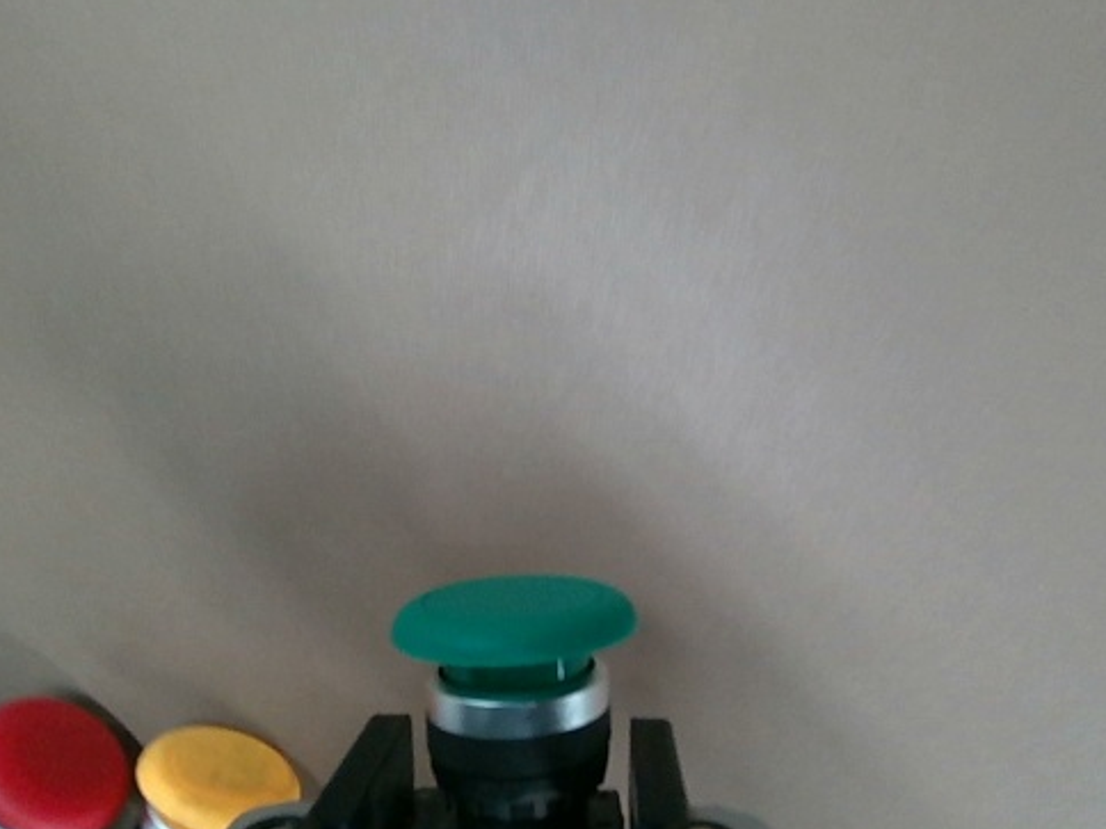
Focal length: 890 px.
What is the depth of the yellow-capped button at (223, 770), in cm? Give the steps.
True size: about 3.4 cm
Edges: (149, 809), (273, 744)
Apparent size = sqrt((273 - 149)^2 + (809 - 744)^2) = 140 px
Depth = focal length * true size / apparent size = 890 * 3.4 / 140 = 21.6 cm
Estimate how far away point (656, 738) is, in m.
0.147
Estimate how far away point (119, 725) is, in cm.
23.3
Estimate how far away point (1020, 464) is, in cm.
22.6
